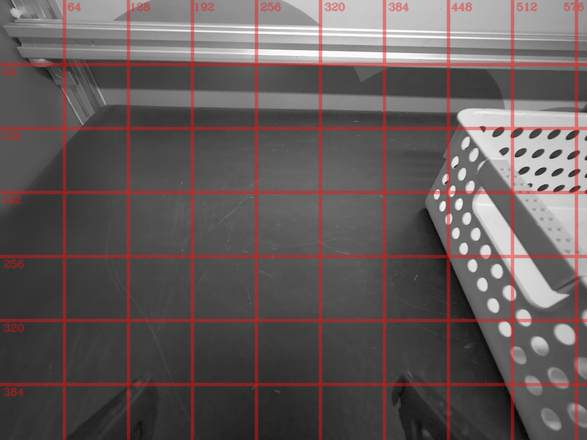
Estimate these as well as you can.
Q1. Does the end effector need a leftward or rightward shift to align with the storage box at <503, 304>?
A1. right

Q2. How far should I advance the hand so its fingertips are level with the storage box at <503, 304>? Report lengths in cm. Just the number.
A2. 4.9

